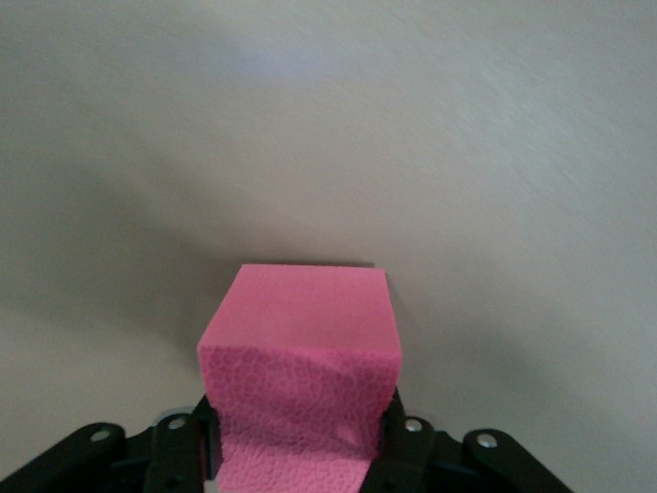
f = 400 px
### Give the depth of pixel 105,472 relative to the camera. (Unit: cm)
Along the camera's viewing axis, pixel 105,472 is 10.1cm out.

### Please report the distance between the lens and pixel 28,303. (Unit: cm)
Relative to the camera, pixel 28,303 sits at a depth of 17.5cm.

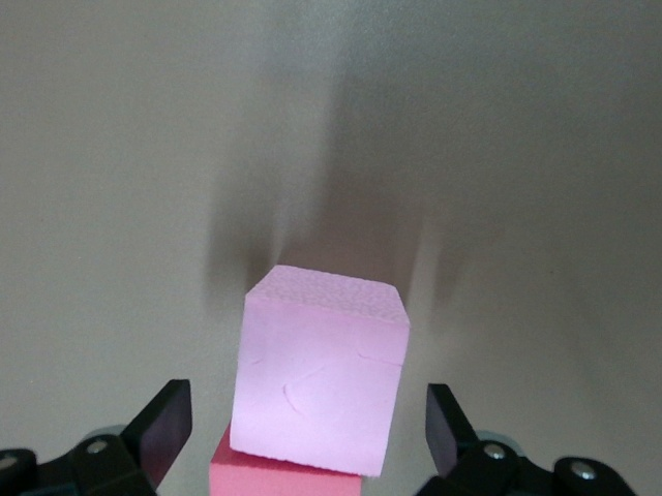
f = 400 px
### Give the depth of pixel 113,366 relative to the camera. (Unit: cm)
Along the camera's viewing axis, pixel 113,366 is 21.4cm out.

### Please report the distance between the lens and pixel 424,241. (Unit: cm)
Relative to the camera, pixel 424,241 sits at a depth of 19.5cm.

